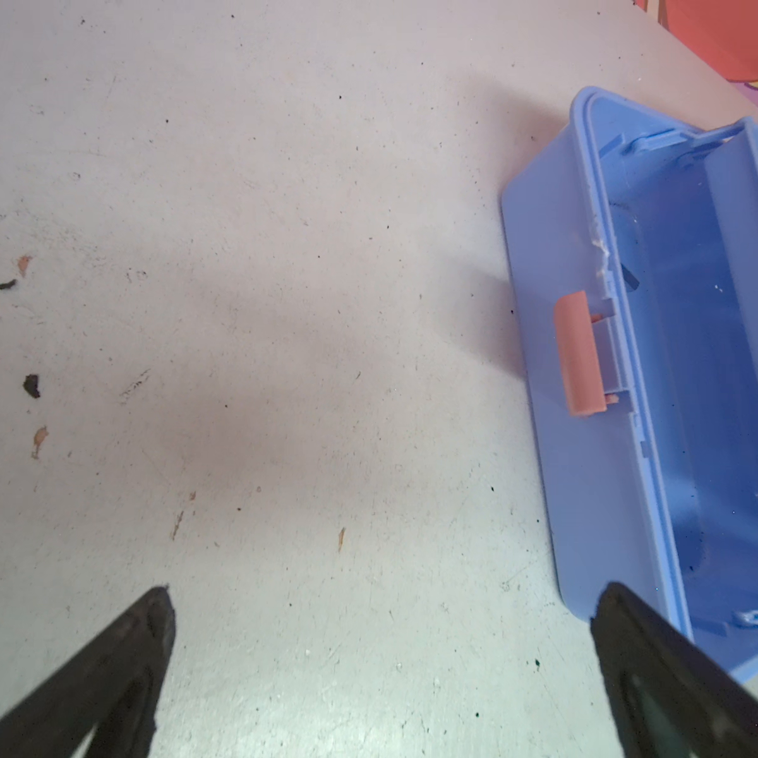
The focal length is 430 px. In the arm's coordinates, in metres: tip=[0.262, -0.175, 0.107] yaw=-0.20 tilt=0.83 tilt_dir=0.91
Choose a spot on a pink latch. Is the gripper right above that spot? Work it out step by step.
Pink latch: pixel (580, 354)
Going straight down, the gripper lands at: (274, 558)
Gap right in the picture ≈ 0.105 m
Gap up in the picture ≈ 0.077 m
Picture right, in the arm's axes = (cos(yaw), sin(yaw)) = (cos(-0.20), sin(-0.20)) = (0.980, -0.199)
Picture up, in the arm's axes = (-sin(yaw), cos(yaw)) = (0.199, 0.980)
Move = gap right · picture right + gap up · picture up = 0.105 · (0.980, -0.199) + 0.077 · (0.199, 0.980) = (0.118, 0.055) m
Target = tip + move = (0.262, -0.175) + (0.118, 0.055) = (0.380, -0.120) m
Distance to move = √(0.118² + 0.055²) = 0.130 m
Lined up (within 0.02 m)? 0.130 ≥ 0.02, so no
